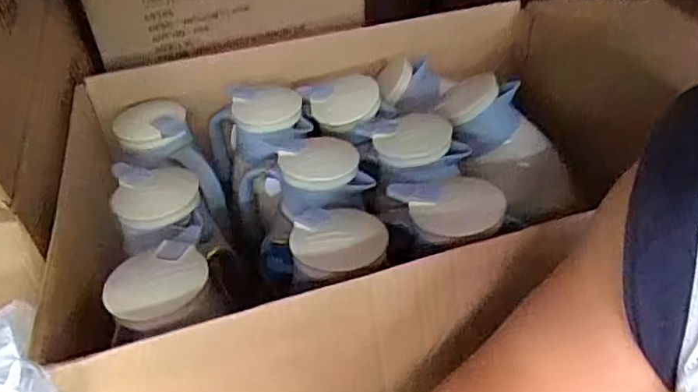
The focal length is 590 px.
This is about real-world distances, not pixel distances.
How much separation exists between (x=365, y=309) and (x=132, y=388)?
17.9 centimetres

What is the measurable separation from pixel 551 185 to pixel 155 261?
0.506 m

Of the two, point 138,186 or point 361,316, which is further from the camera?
point 138,186

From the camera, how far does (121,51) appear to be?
1039mm

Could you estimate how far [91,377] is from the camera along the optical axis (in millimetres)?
412

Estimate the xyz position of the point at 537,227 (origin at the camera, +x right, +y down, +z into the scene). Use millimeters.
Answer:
(150, 25, 472)

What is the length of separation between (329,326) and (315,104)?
0.365 m

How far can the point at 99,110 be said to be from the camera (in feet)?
2.630

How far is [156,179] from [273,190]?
0.476 ft

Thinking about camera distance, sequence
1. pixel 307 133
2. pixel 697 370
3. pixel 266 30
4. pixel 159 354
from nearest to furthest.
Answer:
1. pixel 697 370
2. pixel 159 354
3. pixel 307 133
4. pixel 266 30

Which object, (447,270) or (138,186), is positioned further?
(138,186)

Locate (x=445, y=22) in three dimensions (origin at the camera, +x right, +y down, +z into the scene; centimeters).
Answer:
(15.6, -28.1, 96.0)

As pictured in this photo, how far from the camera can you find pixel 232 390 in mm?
447

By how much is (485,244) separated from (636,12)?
0.621m

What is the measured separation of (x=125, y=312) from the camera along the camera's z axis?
0.472m

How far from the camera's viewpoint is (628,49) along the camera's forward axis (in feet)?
2.892

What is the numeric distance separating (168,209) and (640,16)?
0.742m

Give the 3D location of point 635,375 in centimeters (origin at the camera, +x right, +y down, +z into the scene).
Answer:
(12.4, 7.8, 25.7)

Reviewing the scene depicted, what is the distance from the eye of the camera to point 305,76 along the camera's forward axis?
87.9cm

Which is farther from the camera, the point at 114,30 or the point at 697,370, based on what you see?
the point at 114,30

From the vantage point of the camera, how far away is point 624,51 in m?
0.877

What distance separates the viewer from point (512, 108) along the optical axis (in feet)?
2.360

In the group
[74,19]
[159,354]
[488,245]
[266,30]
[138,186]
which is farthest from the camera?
[266,30]
